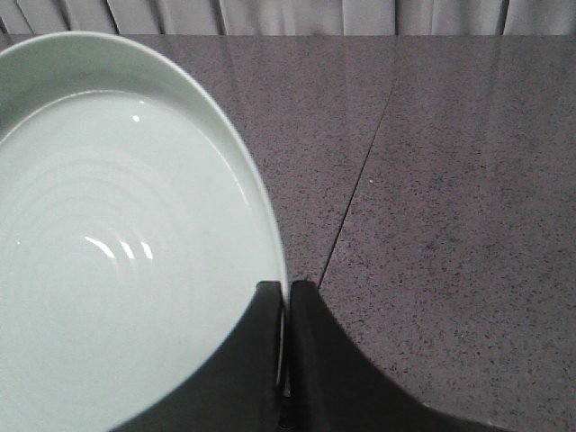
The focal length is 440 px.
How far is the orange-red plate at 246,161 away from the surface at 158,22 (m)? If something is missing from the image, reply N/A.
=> N/A
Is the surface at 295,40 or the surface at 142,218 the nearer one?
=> The surface at 142,218, I think.
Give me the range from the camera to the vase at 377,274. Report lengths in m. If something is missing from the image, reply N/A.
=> N/A
